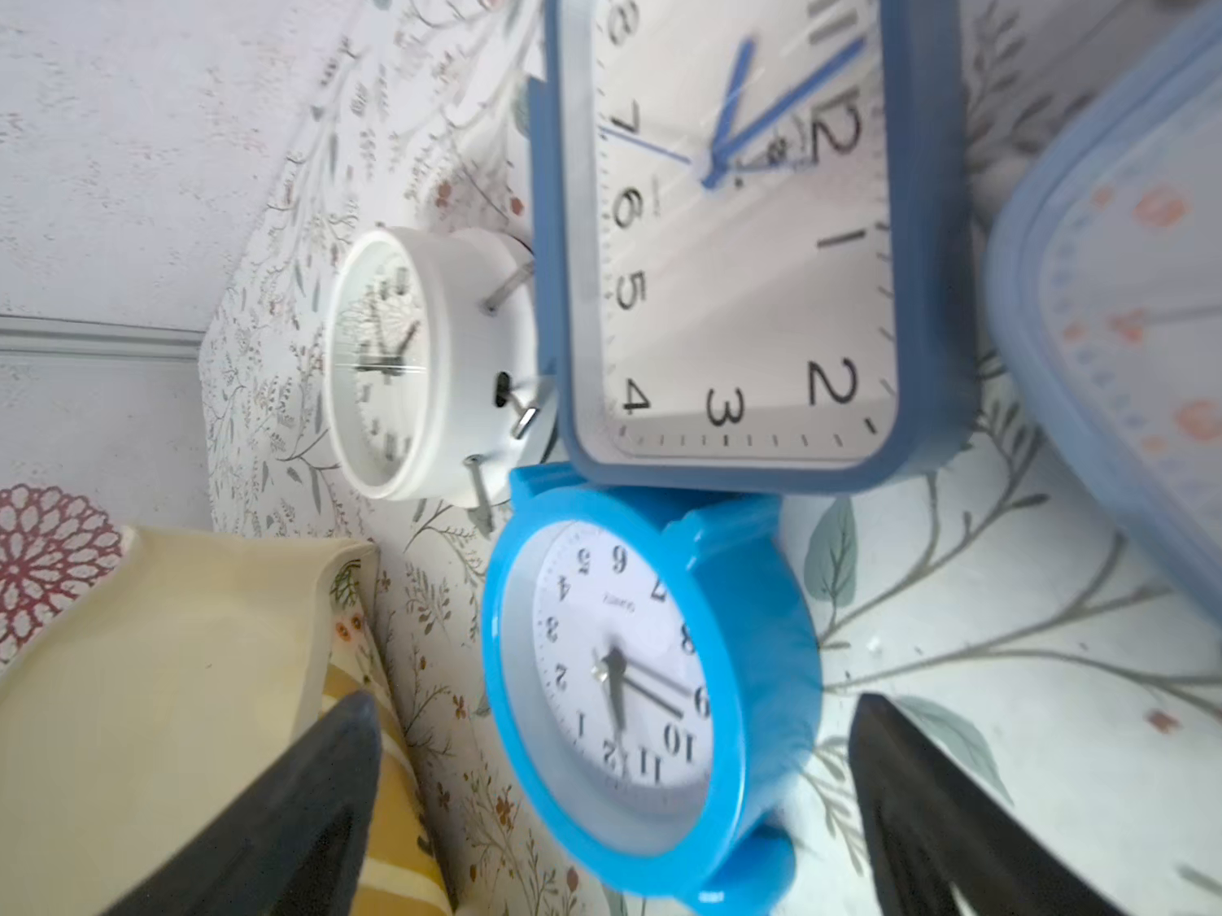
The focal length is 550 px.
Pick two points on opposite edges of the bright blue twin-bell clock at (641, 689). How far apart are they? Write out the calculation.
Real size ≈ 11.0 cm
Edges: (485, 665), (818, 717)
Size in the image = √((818 − 485)² + (717 − 665)²) = 337 px
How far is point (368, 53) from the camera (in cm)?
33.6
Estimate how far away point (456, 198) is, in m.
0.27
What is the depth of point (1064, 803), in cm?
11.6
